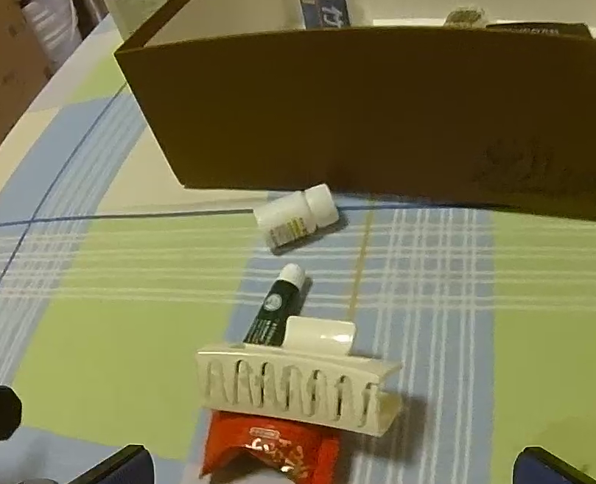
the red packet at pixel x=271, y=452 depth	22.4cm.
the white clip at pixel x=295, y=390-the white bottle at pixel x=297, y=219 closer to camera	The white clip.
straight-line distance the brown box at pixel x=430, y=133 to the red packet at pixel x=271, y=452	18.5cm.
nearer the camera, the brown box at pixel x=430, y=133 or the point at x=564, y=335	The point at x=564, y=335.
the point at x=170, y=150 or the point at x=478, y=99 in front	The point at x=478, y=99.
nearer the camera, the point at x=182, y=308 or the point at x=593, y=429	The point at x=593, y=429.
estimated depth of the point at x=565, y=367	24.0cm.
